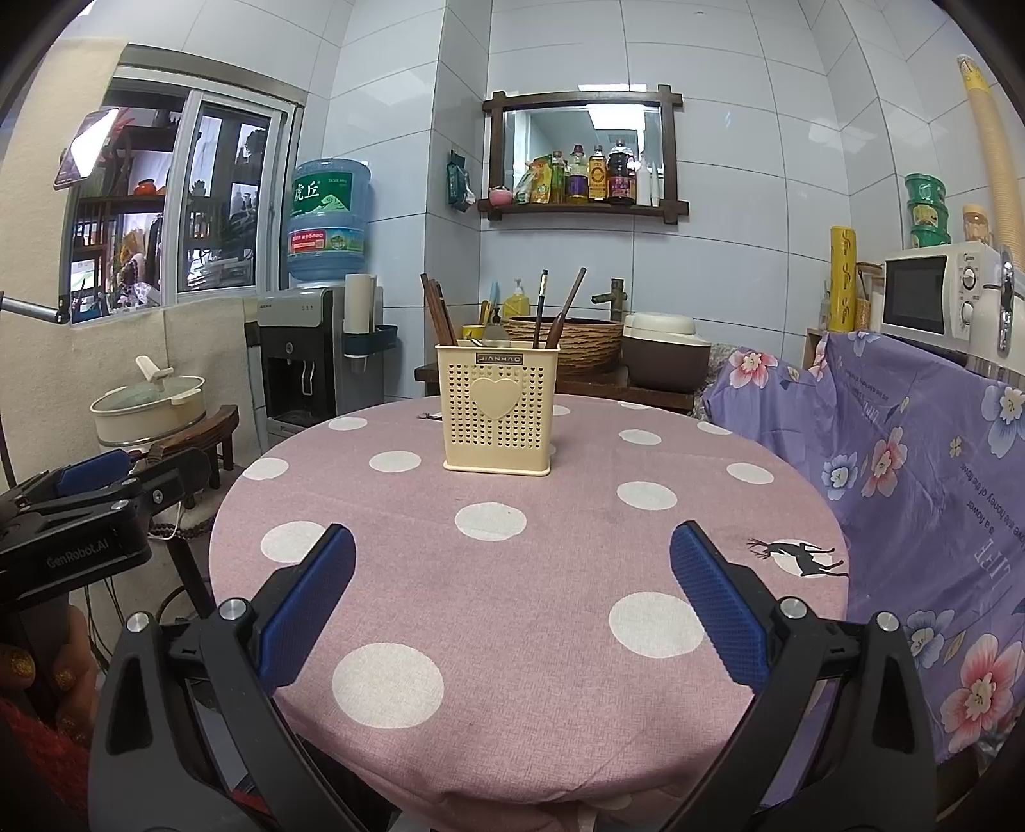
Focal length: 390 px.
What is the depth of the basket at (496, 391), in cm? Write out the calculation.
Real span ≈ 13.1 cm
Edges: (442, 402), (552, 409)
Span in pixels = sqrt((552 - 442)^2 + (409 - 402)^2) = 110 px
Distance from the camera = focal length * real span / span in pixels = 390 * 13.1 / 110 = 46.4 cm
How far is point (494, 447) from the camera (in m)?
0.478
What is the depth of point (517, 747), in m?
0.152
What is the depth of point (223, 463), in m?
0.653
